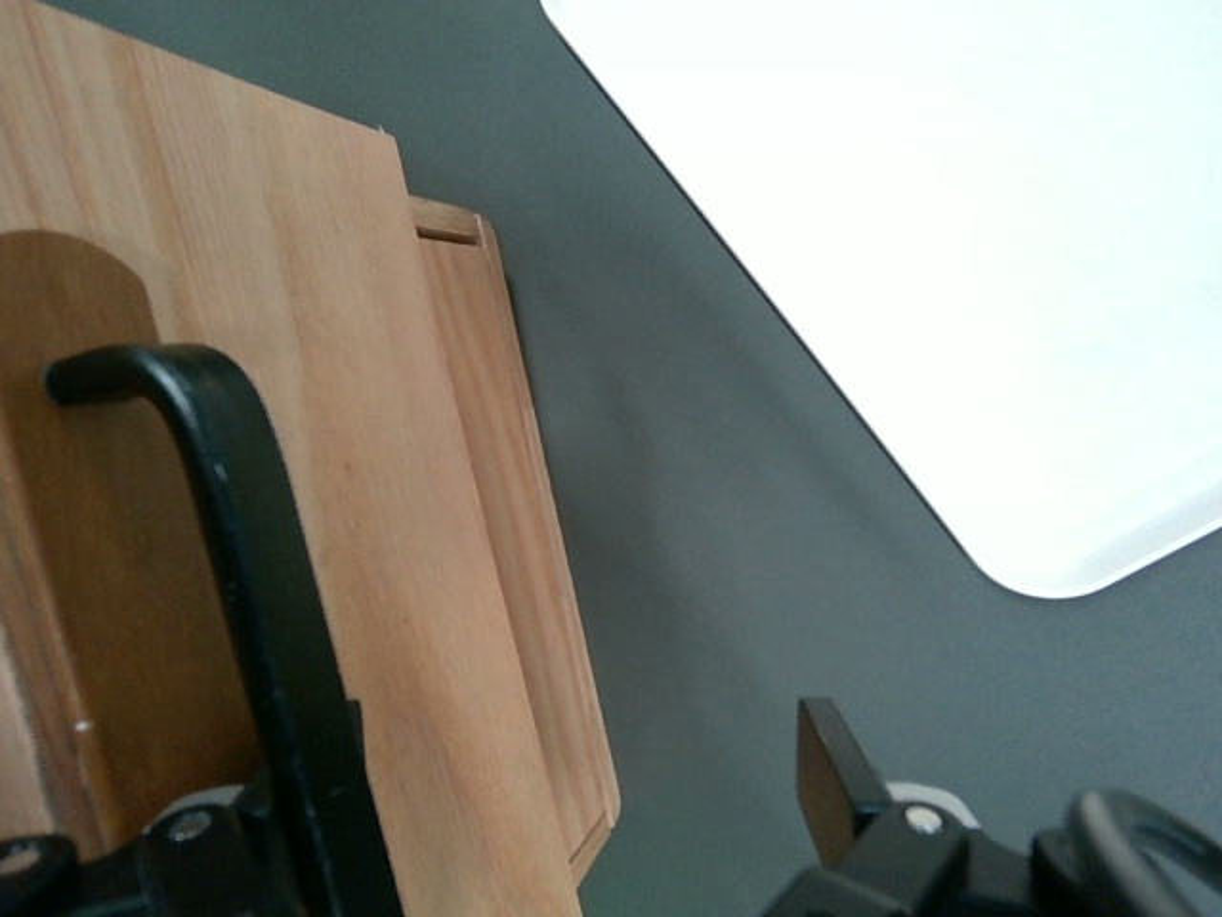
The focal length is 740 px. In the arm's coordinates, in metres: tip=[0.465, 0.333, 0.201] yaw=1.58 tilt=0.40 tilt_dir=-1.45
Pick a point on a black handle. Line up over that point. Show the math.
Black handle: at (210, 405)
Spot straight below the gripper: (781, 493)
Gap right in the image: about -0.033 m
Gap up in the image: about 0.069 m
Image right, in the arm's axes = (cos(yaw), sin(yaw)) = (cos(1.58), sin(1.58)) = (-0.009, 1.000)
Image up, in the arm's axes = (-sin(yaw), cos(yaw)) = (-1.000, -0.009)
Move = gap right * image right + gap up * image up = -0.033 * (-0.009, 1.000) + 0.069 * (-1.000, -0.009) = (-0.069, -0.034) m
Target = tip + move = (0.465, 0.333) + (-0.069, -0.034) = (0.396, 0.299) m
Distance to move = sqrt((-0.069)^2 + (-0.034)^2) = 0.077 m
Already lined up (within 0.02 m)? 0.077 >= 0.02, so no
